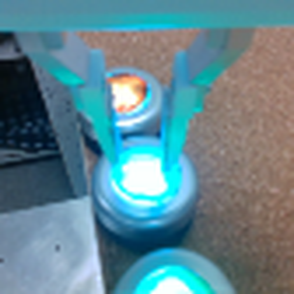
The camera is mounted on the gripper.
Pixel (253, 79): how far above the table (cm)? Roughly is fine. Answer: approx. 0 cm
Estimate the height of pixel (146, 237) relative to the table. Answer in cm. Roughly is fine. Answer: approx. 2 cm
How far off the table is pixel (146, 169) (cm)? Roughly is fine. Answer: approx. 5 cm
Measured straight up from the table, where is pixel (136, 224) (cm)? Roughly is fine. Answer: approx. 3 cm
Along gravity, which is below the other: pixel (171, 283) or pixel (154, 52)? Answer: pixel (154, 52)
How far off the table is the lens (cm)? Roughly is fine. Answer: approx. 24 cm
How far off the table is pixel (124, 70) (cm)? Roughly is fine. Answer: approx. 4 cm
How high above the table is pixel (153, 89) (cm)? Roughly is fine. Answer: approx. 4 cm
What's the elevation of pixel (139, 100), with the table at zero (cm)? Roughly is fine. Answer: approx. 4 cm
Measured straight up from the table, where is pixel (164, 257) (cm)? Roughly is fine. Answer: approx. 4 cm
